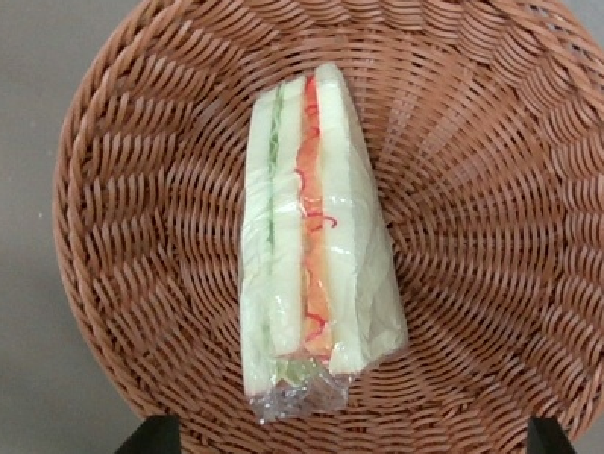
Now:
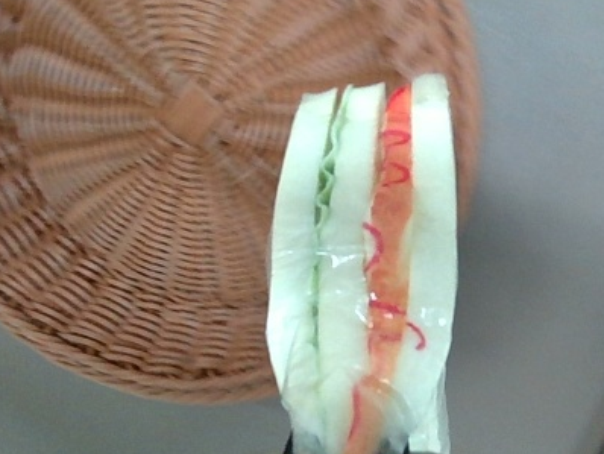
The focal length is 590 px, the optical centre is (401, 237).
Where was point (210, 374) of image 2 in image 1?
out of view
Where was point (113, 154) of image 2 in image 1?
hidden
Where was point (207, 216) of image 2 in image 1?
hidden
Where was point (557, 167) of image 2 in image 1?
out of view
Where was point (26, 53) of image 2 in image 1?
[188, 167]
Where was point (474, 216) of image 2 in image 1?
out of view
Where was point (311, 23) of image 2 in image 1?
[483, 158]
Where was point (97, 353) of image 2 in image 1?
out of view
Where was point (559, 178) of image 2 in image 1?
out of view
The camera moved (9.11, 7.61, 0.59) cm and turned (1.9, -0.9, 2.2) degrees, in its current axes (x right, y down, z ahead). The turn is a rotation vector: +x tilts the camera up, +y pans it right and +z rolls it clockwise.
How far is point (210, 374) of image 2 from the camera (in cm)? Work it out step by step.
In image 1: out of view, so can't triangulate
Estimated depth ≈ 31.3 cm
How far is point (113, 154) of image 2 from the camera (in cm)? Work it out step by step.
In image 1: hidden, so can't triangulate
Estimated depth ≈ 32.5 cm
